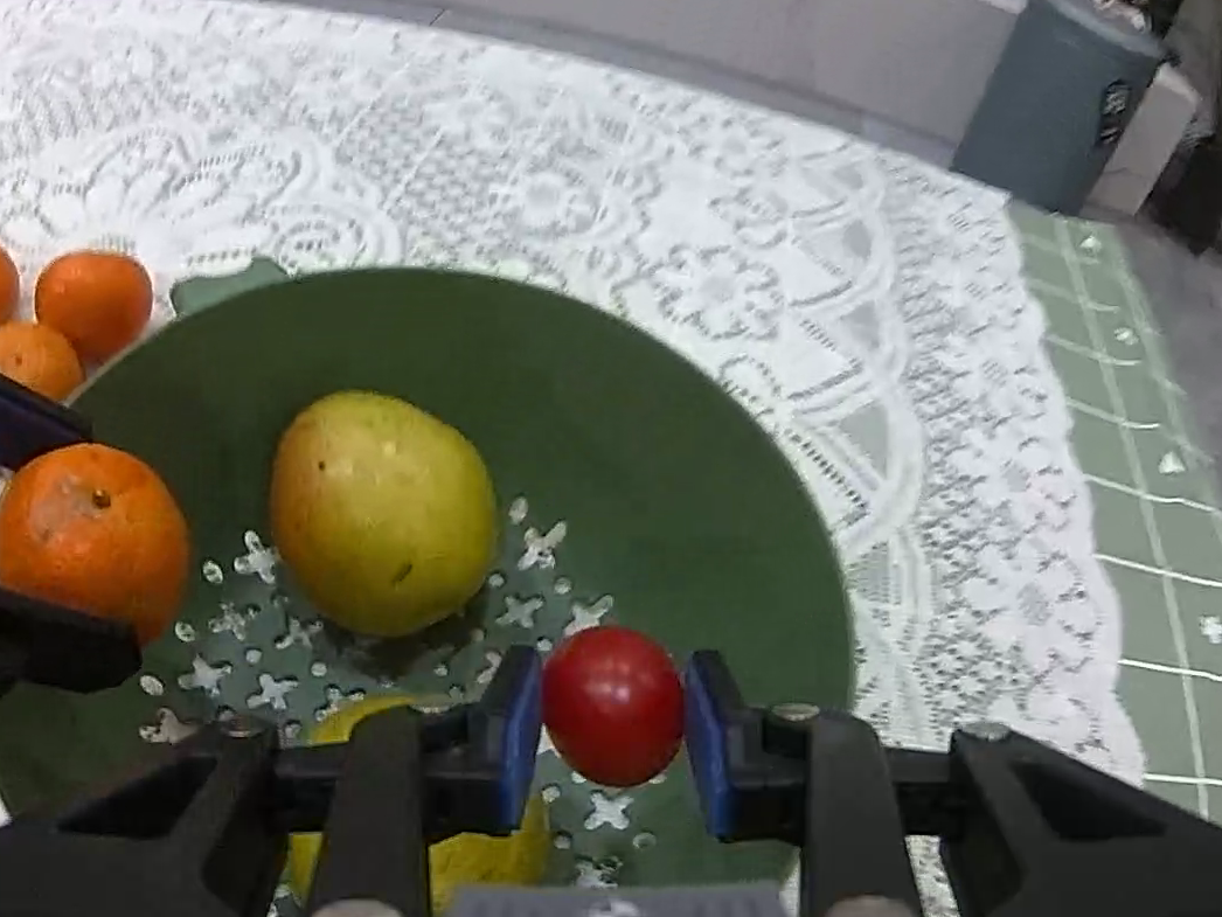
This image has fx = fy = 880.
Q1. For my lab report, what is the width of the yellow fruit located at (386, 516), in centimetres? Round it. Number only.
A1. 6

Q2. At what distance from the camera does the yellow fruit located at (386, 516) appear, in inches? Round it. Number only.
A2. 9

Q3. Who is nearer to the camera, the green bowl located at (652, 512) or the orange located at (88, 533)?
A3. orange

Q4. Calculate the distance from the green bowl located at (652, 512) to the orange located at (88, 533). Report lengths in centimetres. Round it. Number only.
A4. 15

